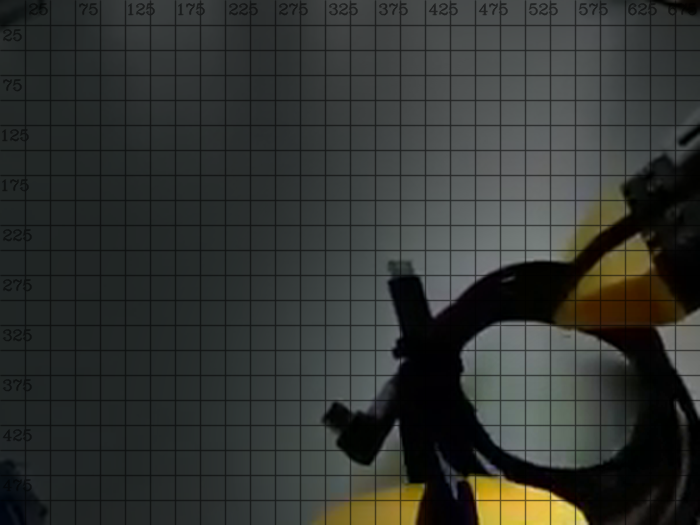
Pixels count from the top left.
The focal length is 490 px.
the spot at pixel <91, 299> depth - 19 centimeters
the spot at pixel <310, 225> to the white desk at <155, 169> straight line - 11 centimeters
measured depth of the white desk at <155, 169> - 26 centimeters
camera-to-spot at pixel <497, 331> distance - 18 centimeters
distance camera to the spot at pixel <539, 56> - 41 centimeters
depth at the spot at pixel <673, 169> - 14 centimeters
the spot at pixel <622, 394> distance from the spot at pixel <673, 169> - 8 centimeters
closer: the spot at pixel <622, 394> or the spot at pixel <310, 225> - The spot at pixel <622, 394>
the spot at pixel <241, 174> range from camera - 26 centimeters
